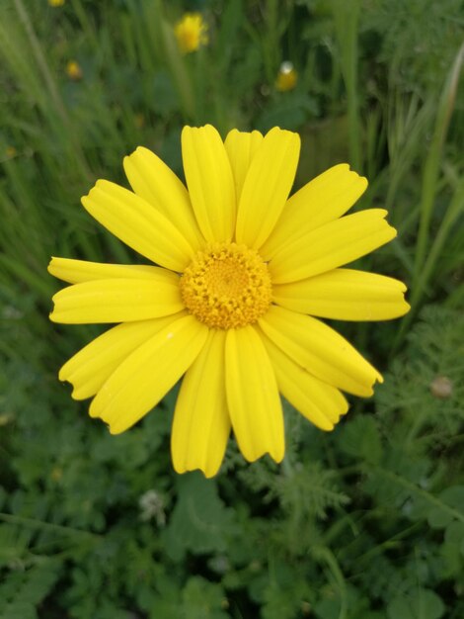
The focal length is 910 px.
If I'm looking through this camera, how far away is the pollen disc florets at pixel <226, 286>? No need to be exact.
About 0.16 meters
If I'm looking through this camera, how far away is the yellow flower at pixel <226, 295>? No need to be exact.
About 0.16 meters
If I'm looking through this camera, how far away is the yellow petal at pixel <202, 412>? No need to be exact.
About 0.15 meters
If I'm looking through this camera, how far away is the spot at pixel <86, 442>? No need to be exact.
About 0.22 meters
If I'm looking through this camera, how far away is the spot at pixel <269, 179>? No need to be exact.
About 0.16 meters
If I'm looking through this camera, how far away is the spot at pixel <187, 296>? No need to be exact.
About 0.16 meters
